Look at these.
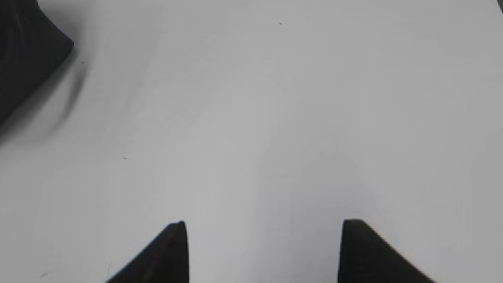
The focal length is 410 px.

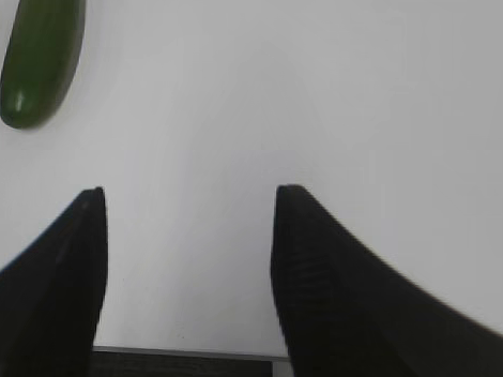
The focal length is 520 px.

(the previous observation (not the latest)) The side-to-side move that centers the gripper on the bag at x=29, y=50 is 22.7 cm to the left.
